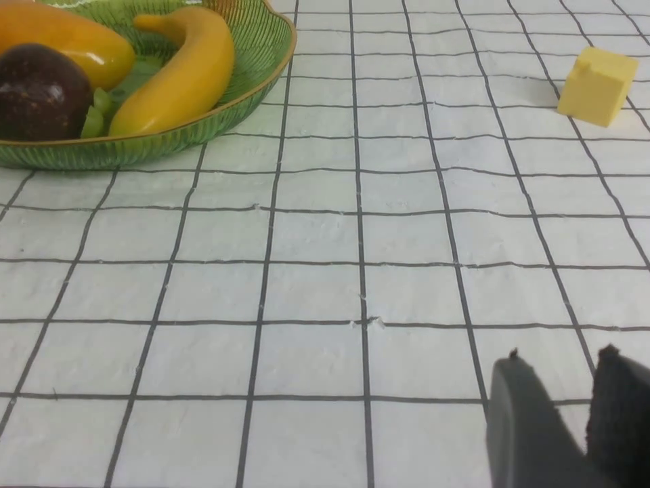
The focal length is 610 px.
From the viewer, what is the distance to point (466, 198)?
1.155 feet

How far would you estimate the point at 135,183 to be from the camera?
36.4cm

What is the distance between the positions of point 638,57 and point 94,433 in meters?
0.466

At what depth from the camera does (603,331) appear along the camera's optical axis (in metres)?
0.279

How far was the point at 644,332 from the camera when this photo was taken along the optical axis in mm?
278

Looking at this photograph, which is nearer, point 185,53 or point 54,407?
point 54,407

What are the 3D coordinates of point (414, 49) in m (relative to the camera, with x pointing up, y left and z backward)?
(0.156, -0.071, -0.496)

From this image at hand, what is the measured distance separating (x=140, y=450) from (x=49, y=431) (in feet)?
0.127

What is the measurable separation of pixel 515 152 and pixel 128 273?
0.243 meters

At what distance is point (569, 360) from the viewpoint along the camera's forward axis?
0.266m

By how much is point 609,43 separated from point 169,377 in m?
0.438

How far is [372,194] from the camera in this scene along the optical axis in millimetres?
356

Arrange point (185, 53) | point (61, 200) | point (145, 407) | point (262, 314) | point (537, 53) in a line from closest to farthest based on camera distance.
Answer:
point (145, 407)
point (262, 314)
point (61, 200)
point (185, 53)
point (537, 53)

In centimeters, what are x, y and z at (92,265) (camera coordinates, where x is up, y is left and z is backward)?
(-1.1, 11.8, -31.2)

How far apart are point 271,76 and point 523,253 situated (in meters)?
0.188

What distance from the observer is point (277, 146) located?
39.4 centimetres

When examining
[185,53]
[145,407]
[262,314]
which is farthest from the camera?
[185,53]

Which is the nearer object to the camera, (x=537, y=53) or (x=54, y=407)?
(x=54, y=407)

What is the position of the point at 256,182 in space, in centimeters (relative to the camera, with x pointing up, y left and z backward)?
(3.6, 4.1, -36.4)

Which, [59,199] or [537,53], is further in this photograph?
[537,53]

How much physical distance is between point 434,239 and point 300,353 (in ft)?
0.335

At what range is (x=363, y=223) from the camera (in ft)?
1.104

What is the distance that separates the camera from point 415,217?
1.114 ft
